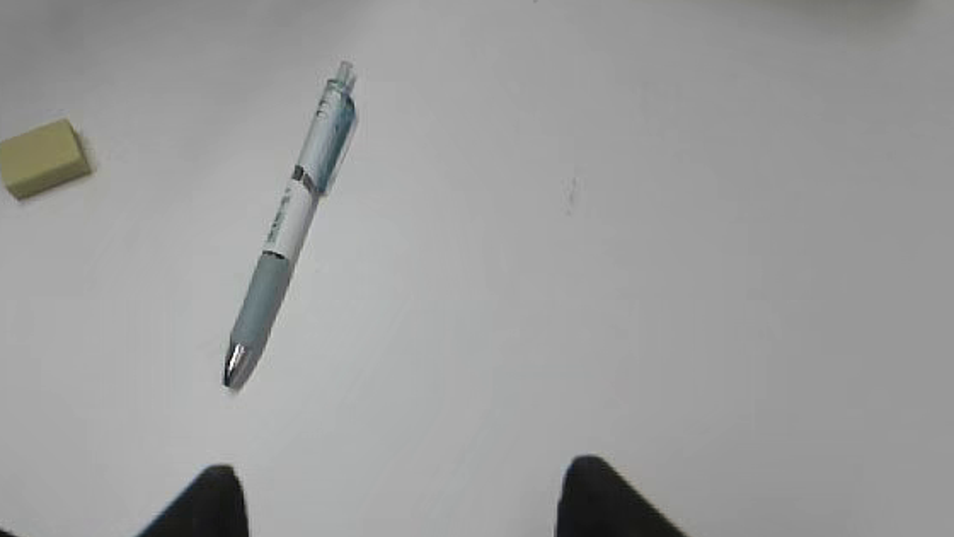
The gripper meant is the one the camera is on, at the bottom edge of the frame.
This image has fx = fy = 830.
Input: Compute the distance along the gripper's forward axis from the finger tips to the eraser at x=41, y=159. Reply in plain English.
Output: Along where the gripper points, the separation between its tips and the eraser at x=41, y=159 is 237 millimetres.
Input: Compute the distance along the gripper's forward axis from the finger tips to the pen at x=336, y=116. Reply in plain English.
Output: Along where the gripper points, the separation between its tips and the pen at x=336, y=116 is 254 millimetres.
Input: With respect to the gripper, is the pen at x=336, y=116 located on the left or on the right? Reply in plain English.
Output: Compared with the jaws, the pen at x=336, y=116 is off to the left.
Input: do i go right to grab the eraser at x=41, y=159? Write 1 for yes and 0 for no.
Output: 0
